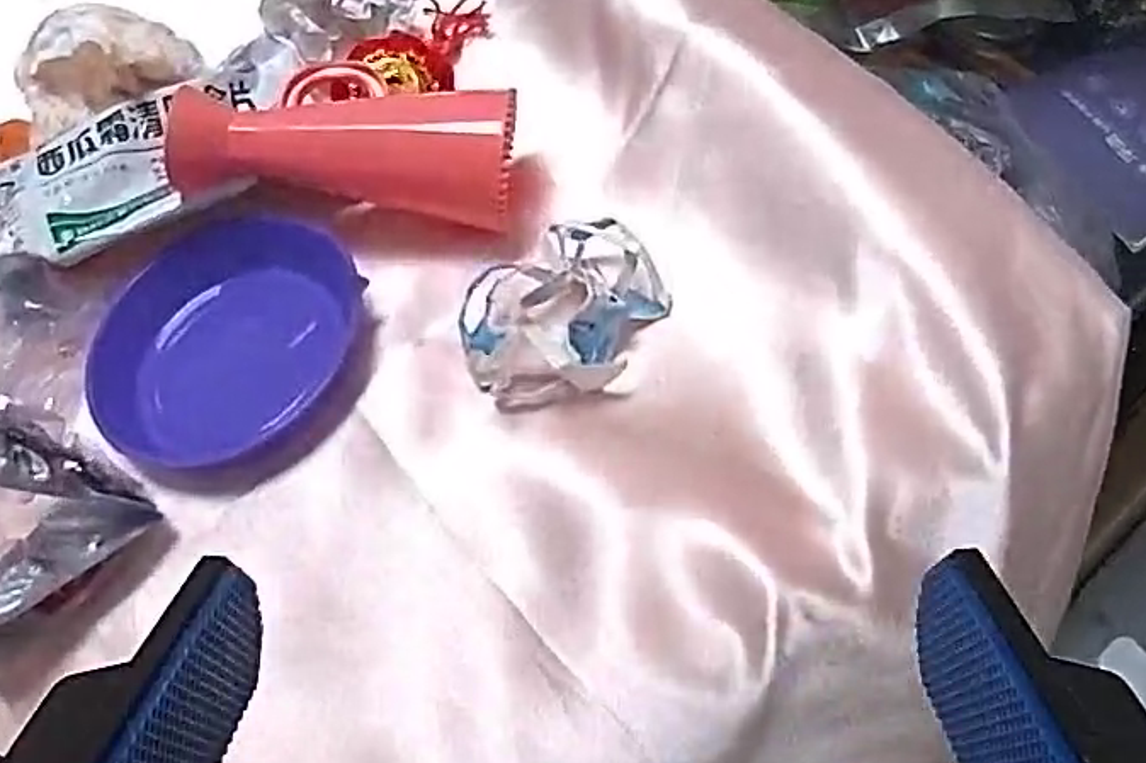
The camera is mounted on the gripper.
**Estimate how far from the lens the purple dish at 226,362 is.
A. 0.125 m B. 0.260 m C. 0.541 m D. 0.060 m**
B

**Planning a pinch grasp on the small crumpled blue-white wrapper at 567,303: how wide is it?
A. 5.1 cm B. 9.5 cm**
A

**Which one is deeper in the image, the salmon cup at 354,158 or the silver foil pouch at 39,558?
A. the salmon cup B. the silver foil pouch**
A

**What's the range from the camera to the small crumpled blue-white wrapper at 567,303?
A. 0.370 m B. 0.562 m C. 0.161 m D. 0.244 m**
D

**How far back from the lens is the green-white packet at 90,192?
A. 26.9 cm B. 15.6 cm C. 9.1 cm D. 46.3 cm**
A

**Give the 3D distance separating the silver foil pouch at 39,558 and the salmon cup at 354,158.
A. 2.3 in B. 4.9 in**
B

